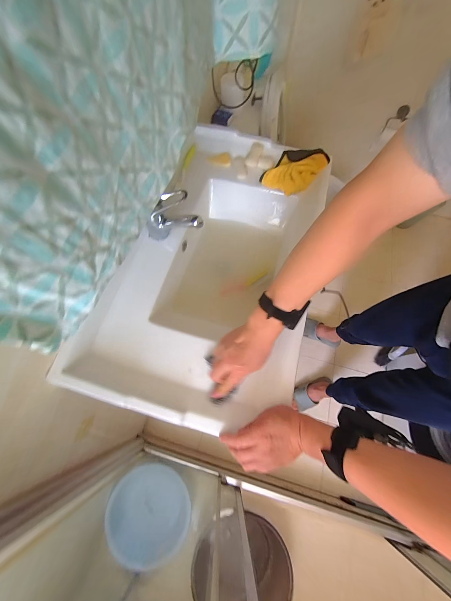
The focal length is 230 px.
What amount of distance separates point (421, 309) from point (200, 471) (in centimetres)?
103.5

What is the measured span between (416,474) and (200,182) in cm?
76.4

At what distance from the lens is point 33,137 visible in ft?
0.511

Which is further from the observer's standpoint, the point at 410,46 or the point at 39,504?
the point at 410,46

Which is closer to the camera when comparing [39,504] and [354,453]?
[354,453]

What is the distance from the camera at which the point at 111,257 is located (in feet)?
0.830

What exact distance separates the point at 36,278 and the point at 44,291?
0.051 feet

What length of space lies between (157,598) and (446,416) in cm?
139.2

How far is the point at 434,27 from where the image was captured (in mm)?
1051

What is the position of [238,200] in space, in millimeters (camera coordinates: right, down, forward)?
(40, -315, 729)

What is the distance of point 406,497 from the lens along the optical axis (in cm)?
25.0

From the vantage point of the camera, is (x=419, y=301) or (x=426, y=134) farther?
(x=419, y=301)

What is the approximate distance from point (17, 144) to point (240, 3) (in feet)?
1.230

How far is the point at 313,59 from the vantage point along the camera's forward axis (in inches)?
41.68

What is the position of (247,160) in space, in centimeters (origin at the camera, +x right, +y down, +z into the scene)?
(6.7, -41.9, 69.2)

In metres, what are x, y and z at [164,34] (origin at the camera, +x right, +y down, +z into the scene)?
(-0.060, -0.263, 0.228)

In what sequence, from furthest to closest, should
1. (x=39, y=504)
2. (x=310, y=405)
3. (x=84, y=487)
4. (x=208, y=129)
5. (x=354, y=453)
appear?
(x=310, y=405) > (x=208, y=129) > (x=84, y=487) > (x=39, y=504) > (x=354, y=453)

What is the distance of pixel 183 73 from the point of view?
27.2 cm

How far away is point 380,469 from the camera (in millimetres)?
284

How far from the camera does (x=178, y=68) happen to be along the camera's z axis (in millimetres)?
262

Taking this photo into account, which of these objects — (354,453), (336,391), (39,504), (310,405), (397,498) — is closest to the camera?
(397,498)

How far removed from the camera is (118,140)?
8.80 inches

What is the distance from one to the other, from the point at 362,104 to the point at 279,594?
236.9 cm
